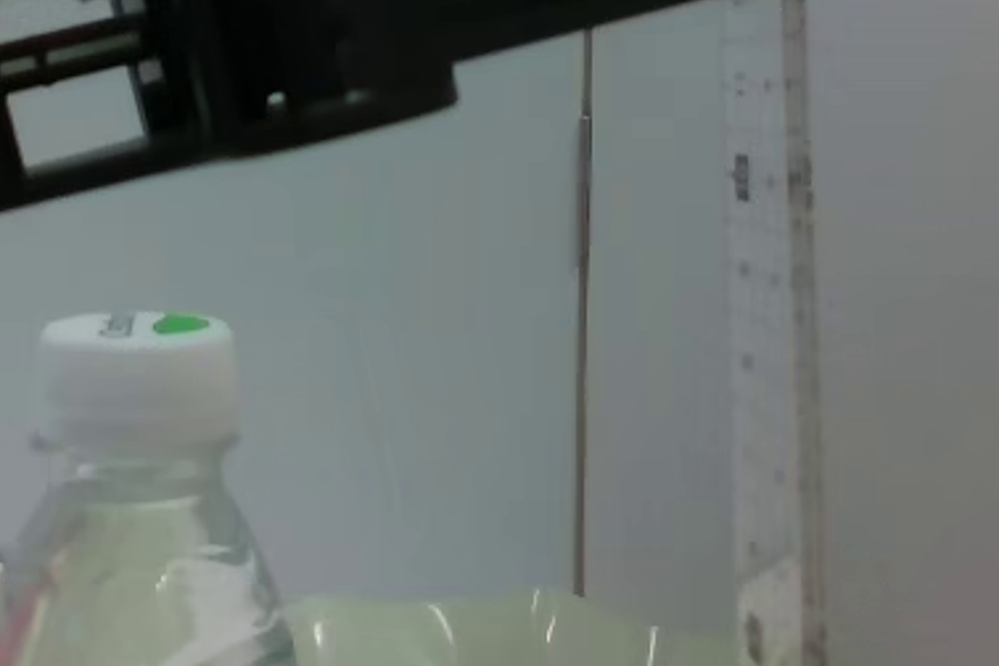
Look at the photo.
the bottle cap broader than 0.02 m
yes
